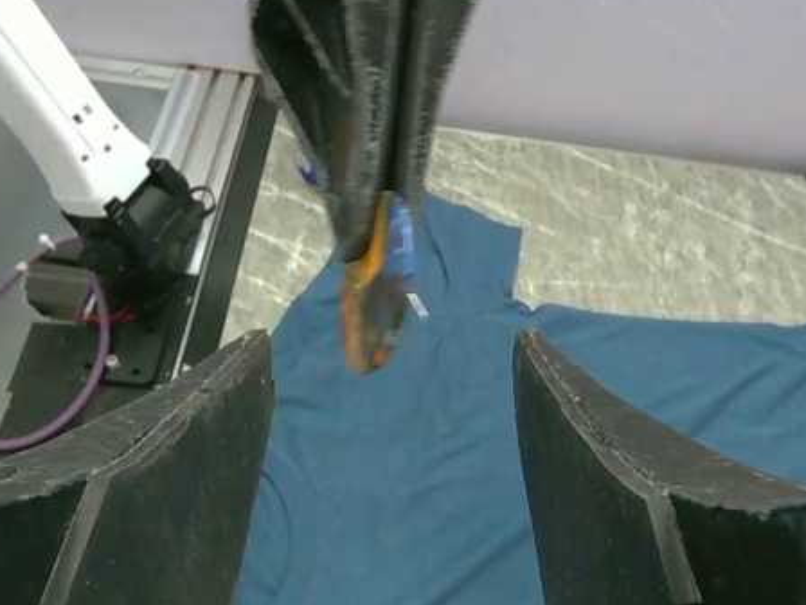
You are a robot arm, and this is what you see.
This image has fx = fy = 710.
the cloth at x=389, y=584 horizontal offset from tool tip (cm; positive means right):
-1.6
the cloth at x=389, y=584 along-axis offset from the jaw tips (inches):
2.7
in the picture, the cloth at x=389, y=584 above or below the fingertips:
below
